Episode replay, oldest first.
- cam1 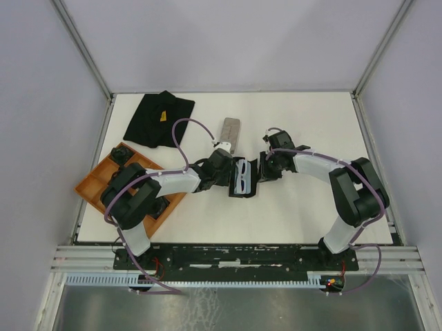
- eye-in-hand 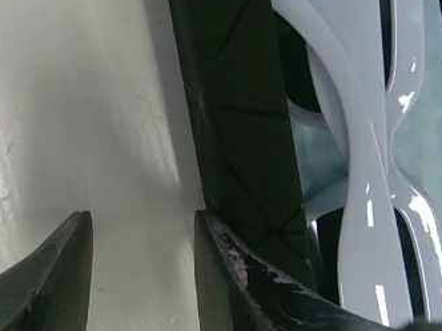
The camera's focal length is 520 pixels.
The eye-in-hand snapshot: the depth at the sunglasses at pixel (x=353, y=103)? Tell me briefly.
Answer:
Around 13.1 centimeters.
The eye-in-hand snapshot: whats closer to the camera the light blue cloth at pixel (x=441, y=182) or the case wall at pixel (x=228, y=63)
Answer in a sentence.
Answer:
That would be the case wall.
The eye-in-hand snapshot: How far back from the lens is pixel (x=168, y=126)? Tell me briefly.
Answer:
14.6 centimeters, roughly.
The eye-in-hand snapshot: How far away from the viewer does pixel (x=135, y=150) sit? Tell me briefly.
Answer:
14.5 centimeters, roughly.
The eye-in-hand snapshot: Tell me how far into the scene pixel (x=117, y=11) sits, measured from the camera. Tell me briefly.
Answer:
Looks like 13.6 centimeters.
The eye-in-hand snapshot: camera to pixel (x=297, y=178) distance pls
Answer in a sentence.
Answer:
It's roughly 12.5 centimeters from the lens.
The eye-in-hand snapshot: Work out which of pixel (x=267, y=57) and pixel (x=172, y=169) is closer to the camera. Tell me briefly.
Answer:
Going with pixel (x=267, y=57).
